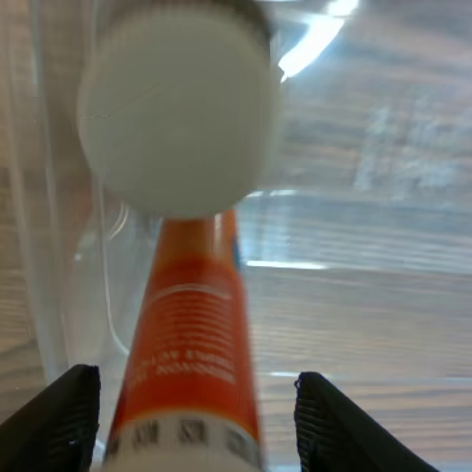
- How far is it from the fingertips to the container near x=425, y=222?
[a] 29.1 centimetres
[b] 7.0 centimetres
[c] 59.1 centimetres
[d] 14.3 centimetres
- d
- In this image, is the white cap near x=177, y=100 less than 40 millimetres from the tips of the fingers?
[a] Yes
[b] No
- b
